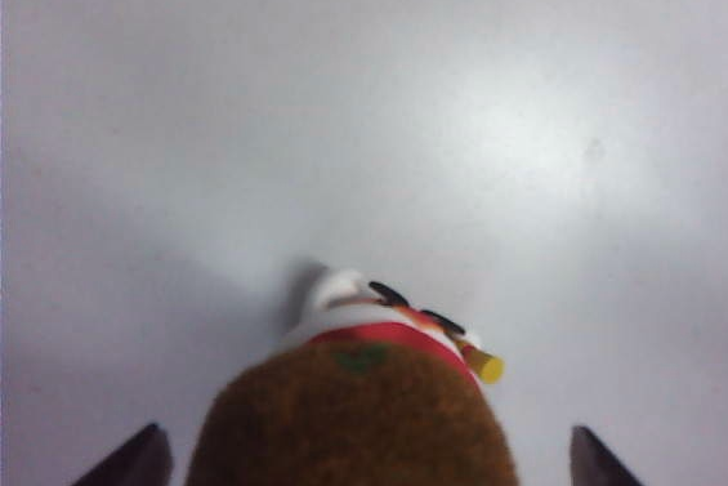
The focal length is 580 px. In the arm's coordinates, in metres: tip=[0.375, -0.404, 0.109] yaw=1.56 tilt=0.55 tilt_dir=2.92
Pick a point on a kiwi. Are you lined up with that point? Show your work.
Kiwi: pixel (354, 432)
Going straight down, the gripper lands at: (366, 434)
Error right in the picture ≈ -0.002 m
Error up in the picture ≈ 0.009 m
Picture right, in the arm's axes = (cos(yaw), sin(yaw)) = (cos(1.56), sin(1.56)) = (0.011, 1.000)
Picture up, in the arm's axes = (-sin(yaw), cos(yaw)) = (-1.000, 0.011)
Move = error right * picture right + error up * picture up = -0.002 * (0.011, 1.000) + 0.009 * (-1.000, 0.011) = (-0.009, -0.002) m
New position = tip + move = (0.375, -0.404) + (-0.009, -0.002) = (0.366, -0.406) m
Distance to move = sqrt((-0.009)^2 + (-0.002)^2) = 0.009 m
Lined up (within 0.02 m)? 0.009 < 0.02, so yes
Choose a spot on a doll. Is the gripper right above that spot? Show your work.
Doll: pixel (388, 321)
Going straight down, the gripper lands at: (366, 434)
Error right in the picture ≈ 0.007 m
Error up in the picture ≈ 0.012 m
Picture right, in the arm's axes = (cos(yaw), sin(yaw)) = (cos(1.56), sin(1.56)) = (0.011, 1.000)
Picture up, in the arm's axes = (-sin(yaw), cos(yaw)) = (-1.000, 0.011)
Move = error right * picture right + error up * picture up = 0.007 * (0.011, 1.000) + 0.012 * (-1.000, 0.011) = (-0.012, 0.007) m
New position = tip + move = (0.375, -0.404) + (-0.012, 0.007) = (0.363, -0.397) m
Distance to move = sqrt((-0.012)^2 + 0.007^2) = 0.014 m
Lined up (within 0.02 m)? 0.014 < 0.02, so yes
